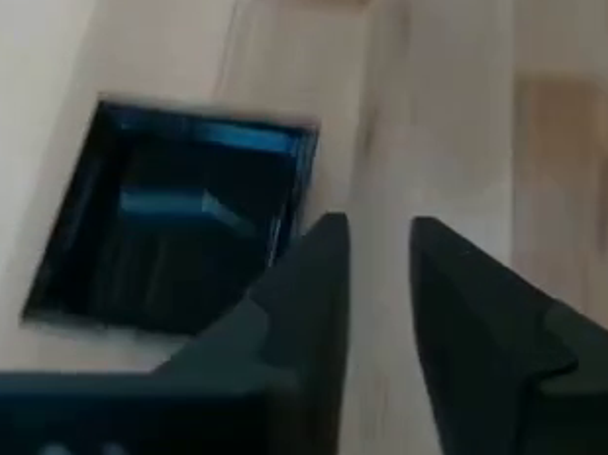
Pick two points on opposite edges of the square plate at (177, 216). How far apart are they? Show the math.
Actual size ~ 6.3 cm
Edges: (155, 334), (183, 111)
Apparent size = sqrt((183 - 155)**2 + (334 - 111)**2) = 225 px
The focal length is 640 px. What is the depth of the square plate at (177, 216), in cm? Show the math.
Depth = focal length * actual size / apparent size = 640 * 6.3 / 225 = 17.9 cm
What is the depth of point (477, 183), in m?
0.18
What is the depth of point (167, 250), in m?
0.17
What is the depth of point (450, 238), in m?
0.10
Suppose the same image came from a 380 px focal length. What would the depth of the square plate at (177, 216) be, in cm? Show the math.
Depth = focal length * actual size / apparent size = 380 * 6.3 / 225 = 10.6 cm
